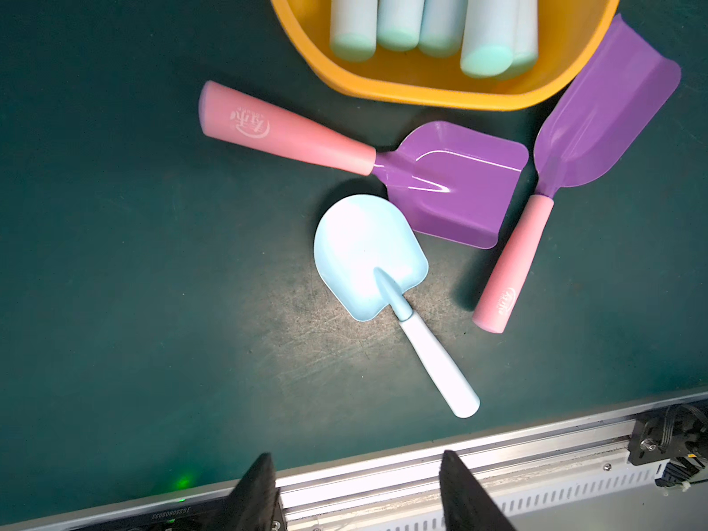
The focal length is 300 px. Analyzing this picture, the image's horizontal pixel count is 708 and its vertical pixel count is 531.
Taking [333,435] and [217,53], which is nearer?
[217,53]

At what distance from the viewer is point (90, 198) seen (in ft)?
0.640

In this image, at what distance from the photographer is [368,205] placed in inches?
8.19

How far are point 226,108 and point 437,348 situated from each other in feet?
0.716

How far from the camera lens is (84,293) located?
21.2 centimetres

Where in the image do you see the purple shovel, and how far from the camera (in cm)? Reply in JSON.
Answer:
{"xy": [448, 183], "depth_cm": 21.2}

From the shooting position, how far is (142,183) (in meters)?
0.196

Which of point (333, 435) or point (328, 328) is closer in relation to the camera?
point (328, 328)

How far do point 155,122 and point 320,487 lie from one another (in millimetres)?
332

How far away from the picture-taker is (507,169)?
0.687ft

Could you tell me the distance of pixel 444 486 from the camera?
8.2 centimetres

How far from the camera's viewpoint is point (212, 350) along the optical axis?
239mm

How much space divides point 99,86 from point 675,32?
1.268 ft

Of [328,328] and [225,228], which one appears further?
[328,328]

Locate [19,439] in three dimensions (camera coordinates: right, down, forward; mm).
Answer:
(-272, 132, 239)

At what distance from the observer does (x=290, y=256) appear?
0.225 metres

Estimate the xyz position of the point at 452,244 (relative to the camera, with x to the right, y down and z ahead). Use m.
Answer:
(0.080, -0.016, 0.242)

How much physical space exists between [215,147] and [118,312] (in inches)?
5.30
